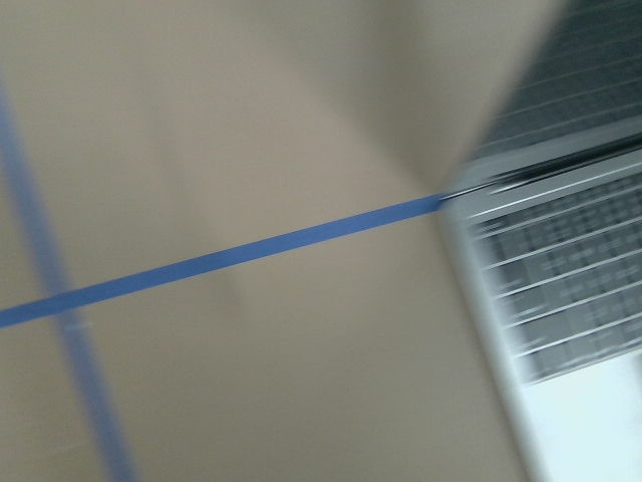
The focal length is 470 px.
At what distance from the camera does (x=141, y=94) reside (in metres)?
0.273

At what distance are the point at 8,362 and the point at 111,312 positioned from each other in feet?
0.218

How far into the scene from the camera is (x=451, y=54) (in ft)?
0.932

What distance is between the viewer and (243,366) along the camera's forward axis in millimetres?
281

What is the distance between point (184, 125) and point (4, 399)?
19.3 centimetres

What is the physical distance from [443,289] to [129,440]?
0.689 ft

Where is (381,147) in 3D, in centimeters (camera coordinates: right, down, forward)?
(3.7, -5.8, 28.3)

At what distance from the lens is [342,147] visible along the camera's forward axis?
28.1 centimetres

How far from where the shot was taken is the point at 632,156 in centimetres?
28.7

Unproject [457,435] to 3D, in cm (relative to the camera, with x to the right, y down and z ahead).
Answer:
(8.5, 12.0, 29.0)

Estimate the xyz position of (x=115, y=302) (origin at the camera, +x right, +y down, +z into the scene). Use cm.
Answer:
(-12.1, 3.5, 27.5)

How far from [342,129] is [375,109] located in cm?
2.3

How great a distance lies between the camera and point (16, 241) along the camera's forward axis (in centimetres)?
27.1

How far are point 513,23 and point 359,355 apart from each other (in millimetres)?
225

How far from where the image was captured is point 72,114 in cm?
27.1

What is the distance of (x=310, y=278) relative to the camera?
282 mm

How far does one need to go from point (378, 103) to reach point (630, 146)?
0.524 ft

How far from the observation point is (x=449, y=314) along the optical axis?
0.944 ft
